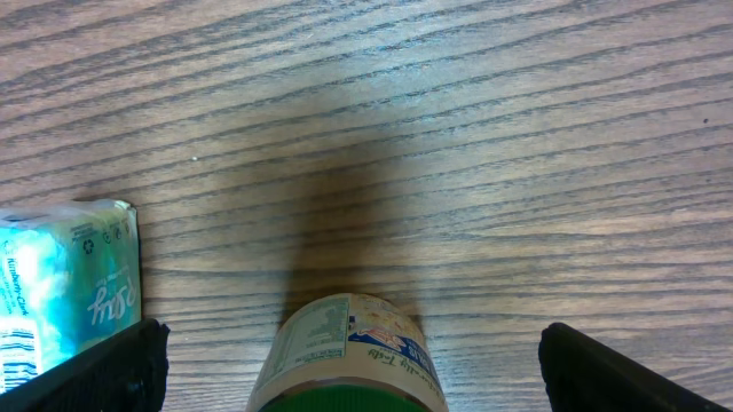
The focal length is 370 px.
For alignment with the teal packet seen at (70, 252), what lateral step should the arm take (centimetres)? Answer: left: 8.7
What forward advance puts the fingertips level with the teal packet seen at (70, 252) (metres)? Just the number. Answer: 0.021
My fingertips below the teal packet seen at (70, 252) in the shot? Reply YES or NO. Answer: YES
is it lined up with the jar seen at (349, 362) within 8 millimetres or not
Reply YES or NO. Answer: NO
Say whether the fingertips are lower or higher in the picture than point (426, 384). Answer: higher
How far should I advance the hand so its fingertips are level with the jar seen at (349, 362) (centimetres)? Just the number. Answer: 1.0
